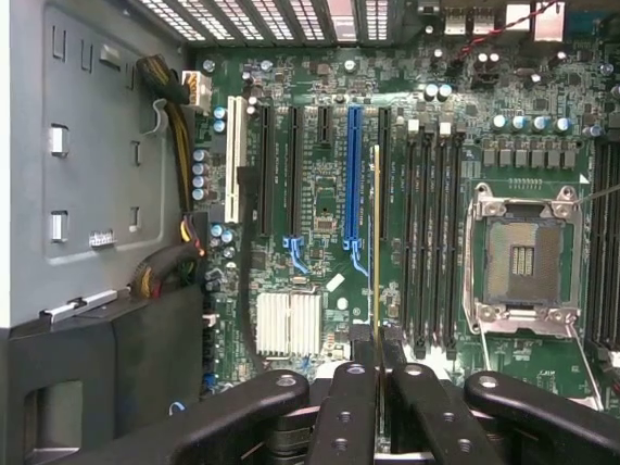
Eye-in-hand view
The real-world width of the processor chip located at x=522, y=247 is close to 49 millimeters.
